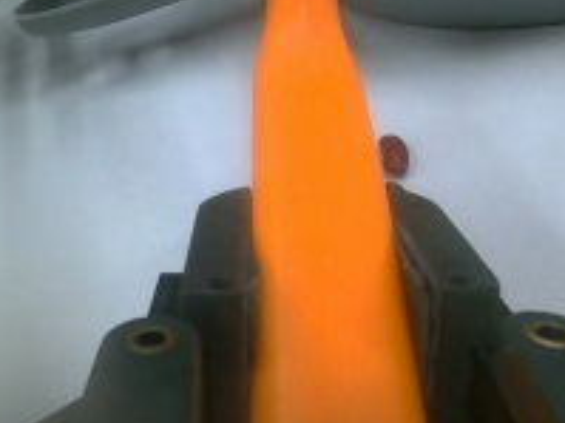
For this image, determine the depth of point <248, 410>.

3.0in

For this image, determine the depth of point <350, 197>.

3.5in

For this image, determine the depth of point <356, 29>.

9.5in

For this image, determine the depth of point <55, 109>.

10.2in

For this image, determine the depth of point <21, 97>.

10.8in

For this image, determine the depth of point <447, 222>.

3.6in

